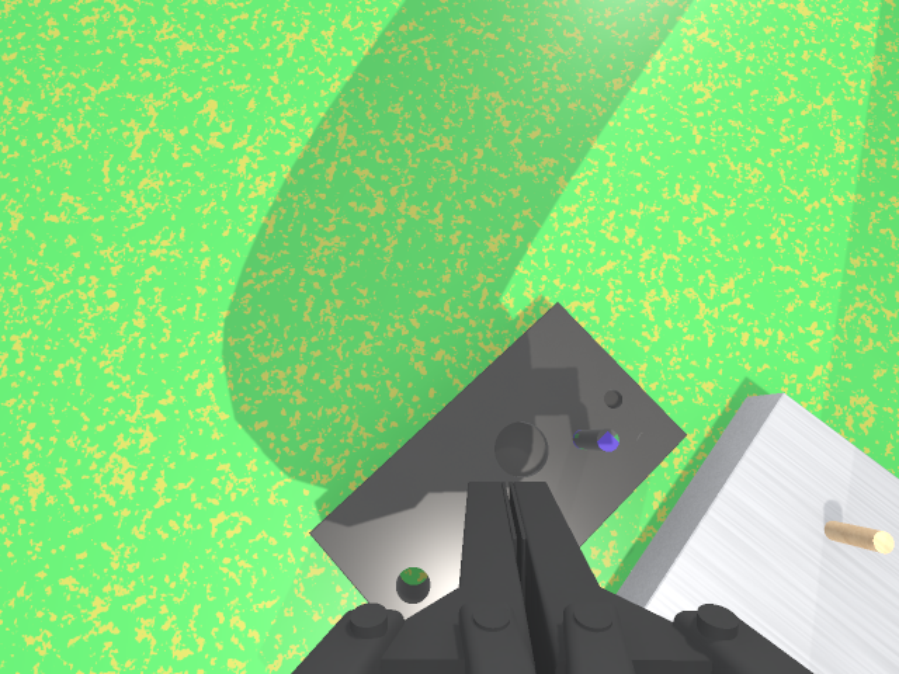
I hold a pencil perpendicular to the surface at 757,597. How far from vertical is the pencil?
Roughly 0 deg
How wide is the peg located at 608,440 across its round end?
Roughly 0.7 cm
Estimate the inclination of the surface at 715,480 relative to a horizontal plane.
Roughly 90 deg
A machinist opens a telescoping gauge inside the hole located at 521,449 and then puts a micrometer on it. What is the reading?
Roughly 2.0 cm
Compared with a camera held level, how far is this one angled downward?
Roughly 79 deg
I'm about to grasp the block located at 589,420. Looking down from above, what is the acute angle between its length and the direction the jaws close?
Roughly 43 deg
